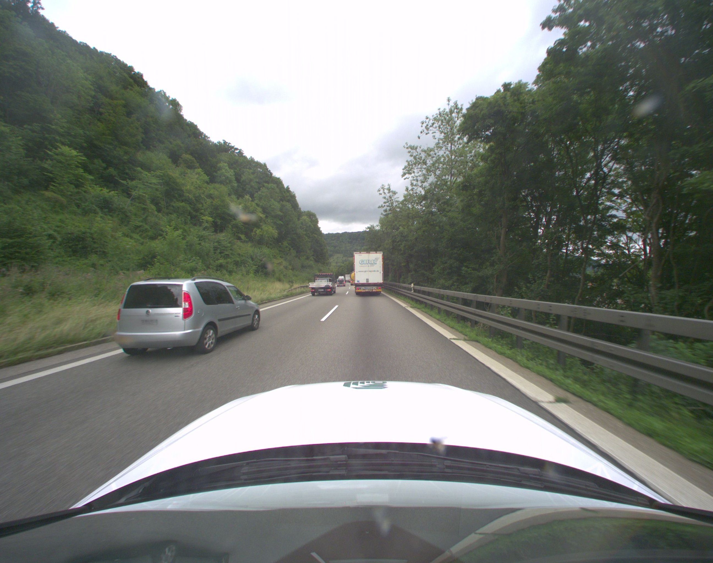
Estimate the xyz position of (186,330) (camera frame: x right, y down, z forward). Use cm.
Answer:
(-328, 94, 501)

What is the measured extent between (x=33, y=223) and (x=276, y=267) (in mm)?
41203

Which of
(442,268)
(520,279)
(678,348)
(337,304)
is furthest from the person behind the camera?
(442,268)

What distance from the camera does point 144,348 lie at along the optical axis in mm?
4120

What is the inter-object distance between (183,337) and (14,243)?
22743mm

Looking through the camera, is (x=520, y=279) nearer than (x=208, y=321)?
No

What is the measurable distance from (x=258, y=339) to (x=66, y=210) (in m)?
42.8

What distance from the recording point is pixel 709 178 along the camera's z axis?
564 centimetres

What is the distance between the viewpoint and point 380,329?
8186 mm

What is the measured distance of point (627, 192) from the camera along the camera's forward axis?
30.8 feet

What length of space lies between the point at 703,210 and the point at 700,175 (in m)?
2.53

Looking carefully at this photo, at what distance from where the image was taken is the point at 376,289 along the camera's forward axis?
23.1 meters

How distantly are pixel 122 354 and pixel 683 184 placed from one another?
36.7 feet

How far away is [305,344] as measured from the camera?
6.34 metres

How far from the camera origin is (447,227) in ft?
62.9

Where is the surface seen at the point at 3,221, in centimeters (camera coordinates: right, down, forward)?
(-2242, -360, 1673)

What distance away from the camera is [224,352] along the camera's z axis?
5.73 meters

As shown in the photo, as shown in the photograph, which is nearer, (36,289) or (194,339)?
(194,339)

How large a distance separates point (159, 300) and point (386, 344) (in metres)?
4.37

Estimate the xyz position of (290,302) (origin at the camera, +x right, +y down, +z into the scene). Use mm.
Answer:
(-4830, 1526, 18259)

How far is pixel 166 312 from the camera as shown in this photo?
4553 millimetres

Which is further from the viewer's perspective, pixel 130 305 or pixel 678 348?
pixel 678 348

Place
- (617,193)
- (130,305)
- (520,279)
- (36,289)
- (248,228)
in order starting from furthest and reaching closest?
(248,228) → (520,279) → (36,289) → (617,193) → (130,305)
